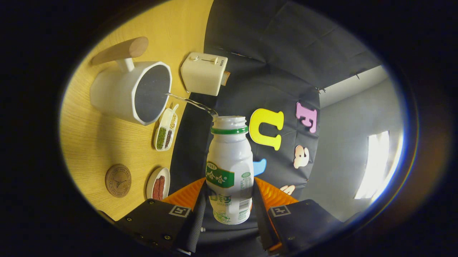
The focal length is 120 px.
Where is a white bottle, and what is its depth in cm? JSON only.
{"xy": [229, 175], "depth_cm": 9.8}
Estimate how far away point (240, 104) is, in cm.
91.0
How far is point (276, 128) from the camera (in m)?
0.964
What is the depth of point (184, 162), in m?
0.749
